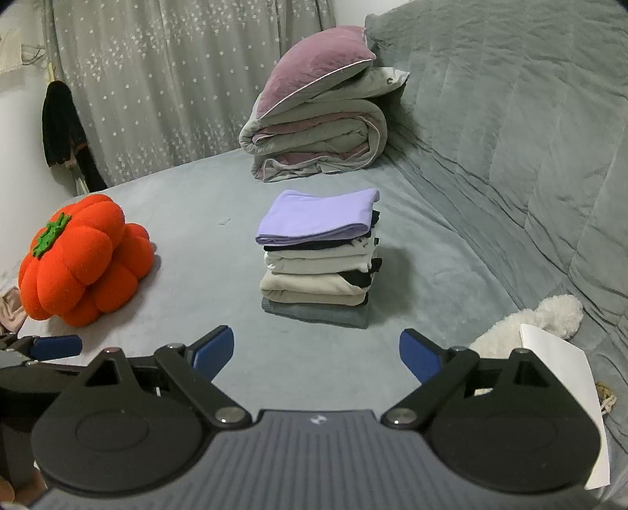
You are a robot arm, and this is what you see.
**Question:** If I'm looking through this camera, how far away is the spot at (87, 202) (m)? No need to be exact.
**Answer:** 0.57 m.

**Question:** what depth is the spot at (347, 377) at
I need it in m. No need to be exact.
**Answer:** 0.41 m.

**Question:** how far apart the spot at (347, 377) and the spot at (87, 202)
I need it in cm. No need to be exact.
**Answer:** 73 cm.

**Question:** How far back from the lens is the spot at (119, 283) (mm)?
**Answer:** 585 mm.

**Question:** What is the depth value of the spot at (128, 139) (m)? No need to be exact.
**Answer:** 1.92 m.

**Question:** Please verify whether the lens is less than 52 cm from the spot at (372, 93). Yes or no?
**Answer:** No.

